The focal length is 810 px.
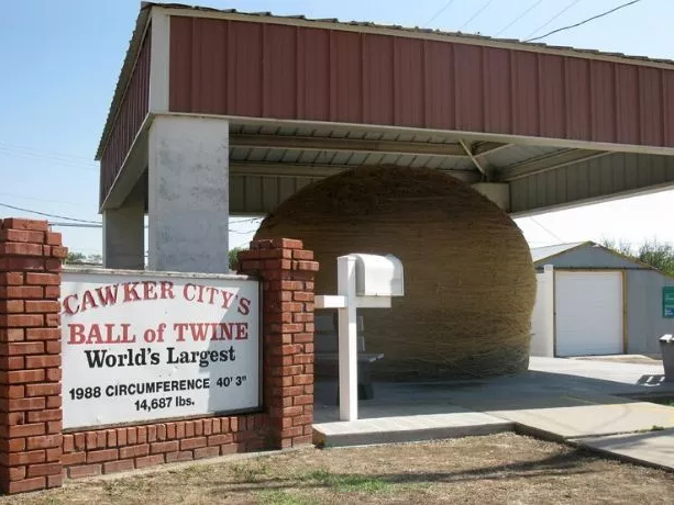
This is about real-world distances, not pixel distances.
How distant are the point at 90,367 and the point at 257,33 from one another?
4884 millimetres

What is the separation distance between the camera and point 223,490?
238 inches

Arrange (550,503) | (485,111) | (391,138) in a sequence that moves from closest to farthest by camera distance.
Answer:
(550,503)
(485,111)
(391,138)

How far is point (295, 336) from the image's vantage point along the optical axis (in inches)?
299

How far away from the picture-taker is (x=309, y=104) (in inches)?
386

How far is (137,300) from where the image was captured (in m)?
6.66

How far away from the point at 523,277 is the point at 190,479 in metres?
9.24

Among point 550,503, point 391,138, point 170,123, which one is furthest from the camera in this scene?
point 391,138

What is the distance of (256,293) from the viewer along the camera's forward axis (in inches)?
299

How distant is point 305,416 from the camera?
7644mm

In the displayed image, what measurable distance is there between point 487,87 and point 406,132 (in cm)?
130

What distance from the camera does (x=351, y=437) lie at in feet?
26.2

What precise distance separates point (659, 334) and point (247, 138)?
16.2 meters

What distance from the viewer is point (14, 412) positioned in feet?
18.8

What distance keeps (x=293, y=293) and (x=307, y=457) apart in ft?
4.93

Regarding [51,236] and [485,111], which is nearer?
[51,236]

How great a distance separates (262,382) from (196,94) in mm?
3546

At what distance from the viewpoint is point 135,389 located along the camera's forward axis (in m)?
6.56

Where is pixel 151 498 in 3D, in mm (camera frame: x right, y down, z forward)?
(-1316, 1749, 5738)

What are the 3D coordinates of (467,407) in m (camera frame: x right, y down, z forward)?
(1.63, 1.94, 10.06)

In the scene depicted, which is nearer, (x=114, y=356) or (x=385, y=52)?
(x=114, y=356)

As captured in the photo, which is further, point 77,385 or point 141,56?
point 141,56

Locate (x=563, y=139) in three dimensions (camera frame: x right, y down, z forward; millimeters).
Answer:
(3163, -1574, 11261)
